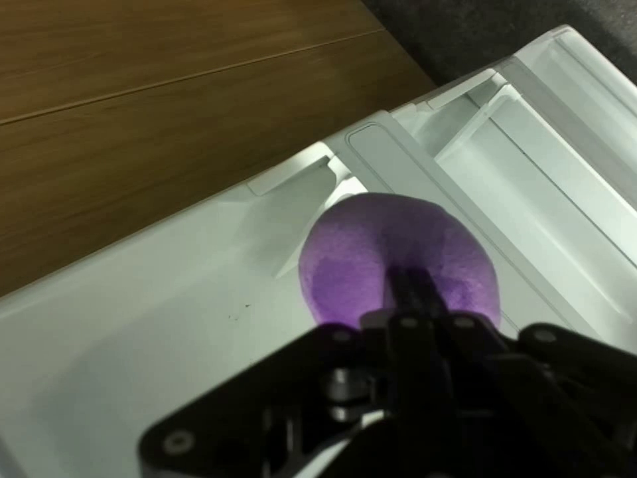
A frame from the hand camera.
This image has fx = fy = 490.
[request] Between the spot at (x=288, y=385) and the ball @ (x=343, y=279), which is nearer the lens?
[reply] the spot at (x=288, y=385)
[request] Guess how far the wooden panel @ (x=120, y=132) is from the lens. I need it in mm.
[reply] 664 millimetres
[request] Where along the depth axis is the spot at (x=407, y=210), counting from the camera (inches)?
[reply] 7.1 inches
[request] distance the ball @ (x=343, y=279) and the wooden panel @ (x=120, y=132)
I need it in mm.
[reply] 588 millimetres
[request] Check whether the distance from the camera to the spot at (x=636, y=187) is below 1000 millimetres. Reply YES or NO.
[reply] YES
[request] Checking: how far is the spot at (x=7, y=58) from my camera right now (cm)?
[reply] 64.2 centimetres
